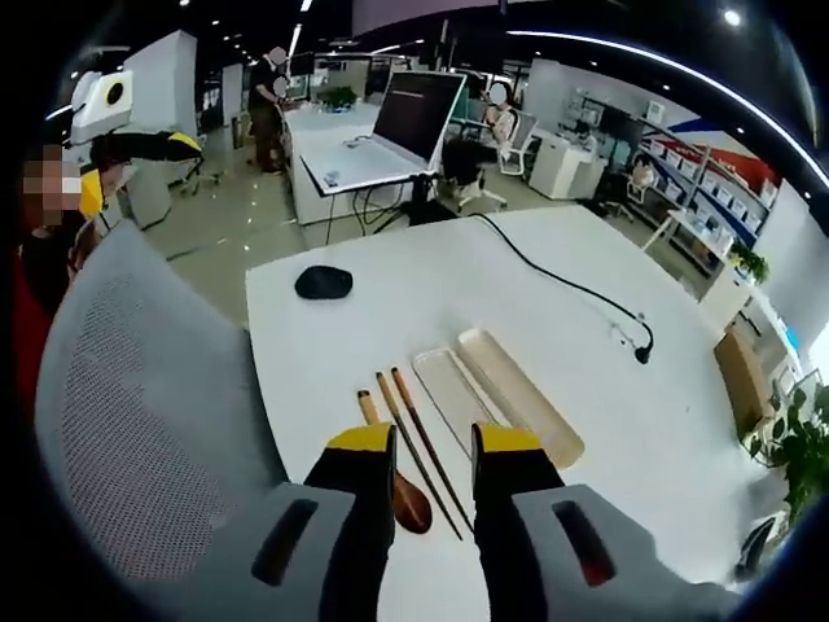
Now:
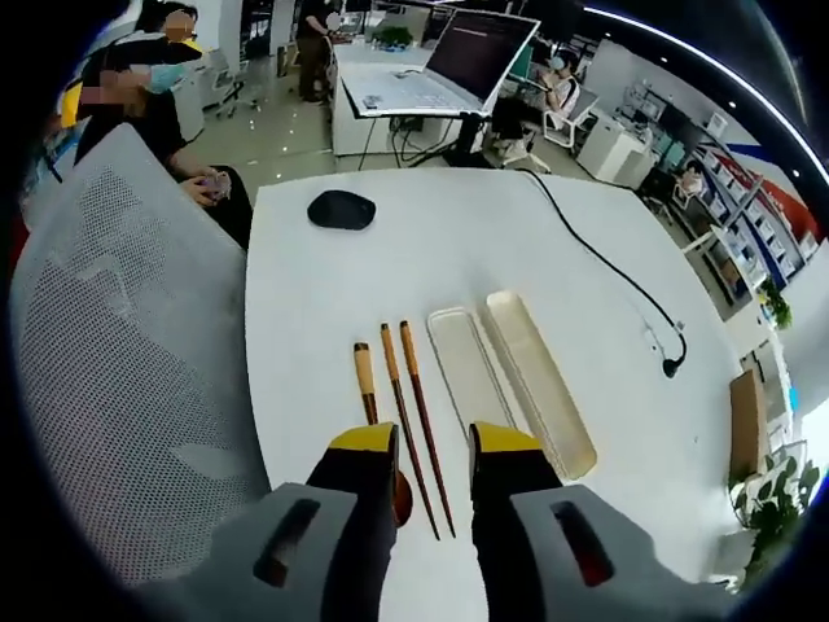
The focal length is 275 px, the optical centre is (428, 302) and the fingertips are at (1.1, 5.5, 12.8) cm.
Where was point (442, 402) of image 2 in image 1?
[438, 425]
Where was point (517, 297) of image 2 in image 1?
[484, 330]
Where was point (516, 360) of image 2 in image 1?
[493, 381]
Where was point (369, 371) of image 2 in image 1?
[374, 411]
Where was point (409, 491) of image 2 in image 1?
[428, 505]
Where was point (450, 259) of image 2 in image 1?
[423, 310]
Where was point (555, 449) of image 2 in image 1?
[544, 446]
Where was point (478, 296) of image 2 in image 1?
[451, 335]
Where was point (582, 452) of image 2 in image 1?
[571, 446]
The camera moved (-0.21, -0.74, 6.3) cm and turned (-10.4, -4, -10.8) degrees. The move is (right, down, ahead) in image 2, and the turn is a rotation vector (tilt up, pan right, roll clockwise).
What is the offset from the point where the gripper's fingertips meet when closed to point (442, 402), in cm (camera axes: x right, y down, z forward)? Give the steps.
Match in image 1: (438, 425)
Lens distortion: too large to triangulate
Estimated depth ≈ 26.4 cm
Right of the camera ≈ 1.4 cm
Down from the camera ≈ 10.0 cm
Offset = (right, down, depth) - fingertips = (1.4, 10.0, 26.4) - (1.1, 5.5, 12.8) = (0.3, 4.5, 13.6) cm
Would closing now pinch that exact spot? no
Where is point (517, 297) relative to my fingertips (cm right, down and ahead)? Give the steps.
Match in image 1: (484, 330)
Lens distortion: too large to triangulate
Estimated depth ≈ 32.8 cm
Right of the camera ≈ 11.0 cm
Down from the camera ≈ -0.7 cm
Offset = (right, down, depth) - fingertips = (11.0, -0.7, 32.8) - (1.1, 5.5, 12.8) = (9.9, -6.2, 20.0) cm
Would closing now pinch that exact spot? no
